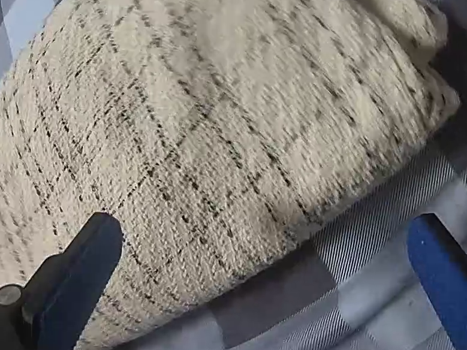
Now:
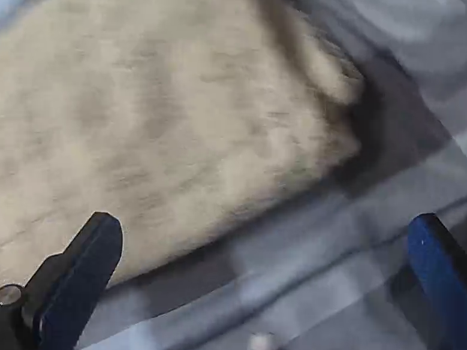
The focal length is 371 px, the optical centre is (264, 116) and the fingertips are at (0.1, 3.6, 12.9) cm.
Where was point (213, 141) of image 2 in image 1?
[279, 118]
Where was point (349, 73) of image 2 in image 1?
[430, 10]
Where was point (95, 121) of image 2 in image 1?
[133, 117]
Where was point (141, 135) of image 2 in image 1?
[189, 124]
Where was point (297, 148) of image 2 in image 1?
[386, 111]
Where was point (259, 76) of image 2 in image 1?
[323, 27]
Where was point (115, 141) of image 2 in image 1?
[159, 137]
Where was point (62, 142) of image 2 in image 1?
[99, 150]
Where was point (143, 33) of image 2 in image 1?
[175, 4]
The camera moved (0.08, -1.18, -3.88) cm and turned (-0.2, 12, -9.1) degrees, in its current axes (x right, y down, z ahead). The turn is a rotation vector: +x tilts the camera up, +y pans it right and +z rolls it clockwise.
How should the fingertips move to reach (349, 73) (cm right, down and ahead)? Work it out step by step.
Match in image 1: (430, 10)
Lens distortion: too large to triangulate
Estimated depth: about 19.0 cm
Right of the camera: about 4.5 cm
Down from the camera: about -2.3 cm
Offset = (right, down, depth) - fingertips = (4.5, -2.3, 19.0) - (0.1, 3.6, 12.9) = (4.4, -5.9, 6.1) cm
If I closed now, would that point be between the fingertips? no
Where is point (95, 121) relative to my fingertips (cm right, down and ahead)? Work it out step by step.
Match in image 1: (133, 117)
Lens distortion: too large to triangulate
Estimated depth: about 20.4 cm
Right of the camera: about -10.0 cm
Down from the camera: about 0.3 cm
Offset = (right, down, depth) - fingertips = (-10.0, 0.3, 20.4) - (0.1, 3.6, 12.9) = (-10.1, -3.3, 7.5) cm
If I closed now, would that point be between the fingertips? no
